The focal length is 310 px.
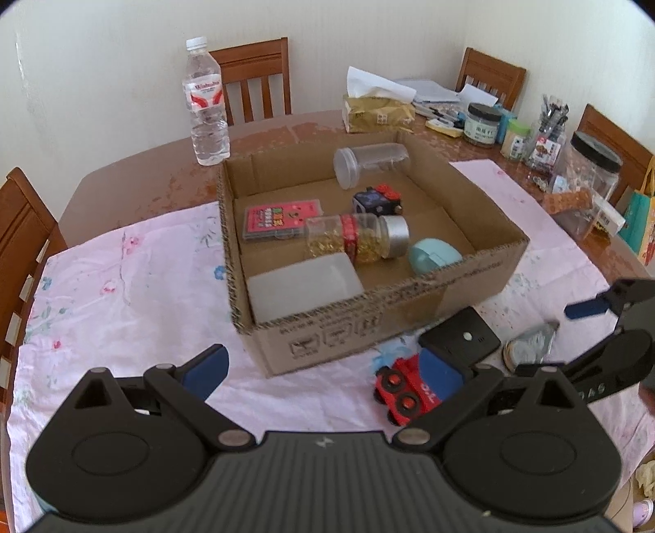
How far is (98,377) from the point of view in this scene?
0.239 ft

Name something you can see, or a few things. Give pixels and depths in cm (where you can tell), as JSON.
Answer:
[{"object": "pink card case", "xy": [283, 219], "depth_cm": 32.1}, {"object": "cardboard box", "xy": [369, 324], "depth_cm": 21.7}, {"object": "red toy train", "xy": [403, 396], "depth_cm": 19.7}, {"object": "water bottle", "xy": [207, 106]}, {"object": "black-and-red toy", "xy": [379, 198], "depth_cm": 31.0}, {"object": "frosted box", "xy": [305, 288], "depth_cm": 22.4}]

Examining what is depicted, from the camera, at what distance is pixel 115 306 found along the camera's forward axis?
0.27 meters

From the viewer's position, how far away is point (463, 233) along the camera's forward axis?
318 millimetres

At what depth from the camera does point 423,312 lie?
235 mm

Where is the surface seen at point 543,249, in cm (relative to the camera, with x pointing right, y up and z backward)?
(29.0, 3.4, -32.7)

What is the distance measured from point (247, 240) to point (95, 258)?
22.5cm

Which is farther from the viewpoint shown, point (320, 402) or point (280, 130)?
point (280, 130)

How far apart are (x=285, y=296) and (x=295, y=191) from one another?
0.672 ft

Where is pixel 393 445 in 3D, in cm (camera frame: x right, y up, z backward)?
(1.5, -3.7, -5.8)

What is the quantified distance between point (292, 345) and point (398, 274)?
131 mm

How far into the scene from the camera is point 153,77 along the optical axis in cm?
86.1

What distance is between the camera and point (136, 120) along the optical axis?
95.4 cm

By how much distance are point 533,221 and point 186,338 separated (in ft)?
1.52

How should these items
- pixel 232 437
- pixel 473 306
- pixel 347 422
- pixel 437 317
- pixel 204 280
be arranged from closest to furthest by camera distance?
pixel 232 437, pixel 347 422, pixel 437 317, pixel 473 306, pixel 204 280

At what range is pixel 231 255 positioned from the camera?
0.742 ft

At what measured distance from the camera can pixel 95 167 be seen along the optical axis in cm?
100.0

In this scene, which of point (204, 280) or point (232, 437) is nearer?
point (232, 437)
